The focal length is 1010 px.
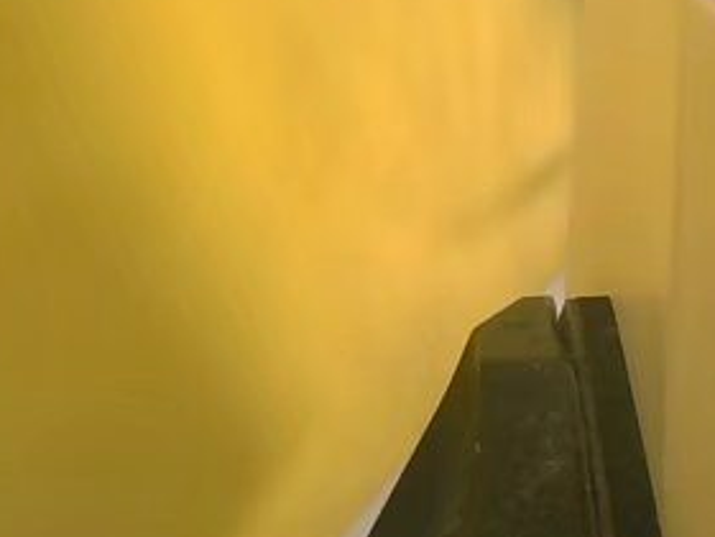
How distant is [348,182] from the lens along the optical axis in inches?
7.24

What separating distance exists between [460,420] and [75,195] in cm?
7.2

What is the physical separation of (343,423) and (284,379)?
1.8cm

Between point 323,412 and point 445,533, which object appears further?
point 323,412

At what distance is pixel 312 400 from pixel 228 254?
1.13 inches

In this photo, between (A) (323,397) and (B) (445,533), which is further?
(A) (323,397)

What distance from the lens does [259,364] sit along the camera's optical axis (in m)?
0.152

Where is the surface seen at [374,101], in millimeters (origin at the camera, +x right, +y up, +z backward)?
(4, 32, -196)

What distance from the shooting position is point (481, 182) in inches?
9.24

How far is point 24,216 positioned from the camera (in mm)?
121

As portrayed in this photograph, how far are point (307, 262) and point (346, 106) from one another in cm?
3.5

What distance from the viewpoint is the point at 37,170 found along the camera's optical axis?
0.403 ft

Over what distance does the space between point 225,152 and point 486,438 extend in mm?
95

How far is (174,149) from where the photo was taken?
0.470 ft

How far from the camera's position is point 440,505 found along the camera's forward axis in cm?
6.4

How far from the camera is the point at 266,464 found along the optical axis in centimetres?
15.0

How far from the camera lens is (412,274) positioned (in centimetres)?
19.9

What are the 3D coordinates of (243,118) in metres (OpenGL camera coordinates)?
(-0.017, 0.022, -0.158)

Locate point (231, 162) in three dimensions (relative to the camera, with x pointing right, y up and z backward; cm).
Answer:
(-1.8, 1.5, -15.4)
